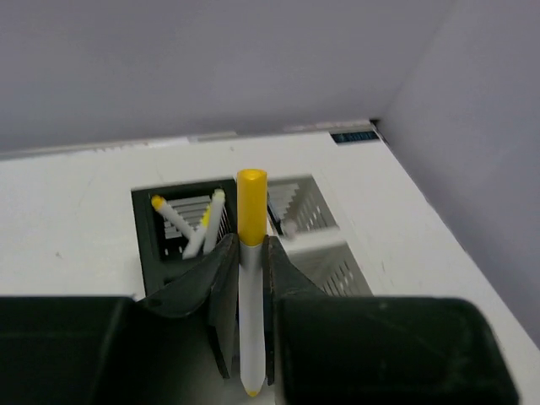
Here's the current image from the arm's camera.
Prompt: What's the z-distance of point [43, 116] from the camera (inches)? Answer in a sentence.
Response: From the look of it, point [43, 116] is 18.8 in from the camera.

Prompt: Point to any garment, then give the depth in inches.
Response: I can't see the garment here.

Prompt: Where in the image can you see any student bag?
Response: The camera can't see the student bag from here.

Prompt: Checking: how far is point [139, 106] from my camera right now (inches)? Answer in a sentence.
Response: From the viewpoint of this photo, point [139, 106] is 20.4 in away.

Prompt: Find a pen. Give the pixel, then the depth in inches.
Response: [251, 211], 5.5 in

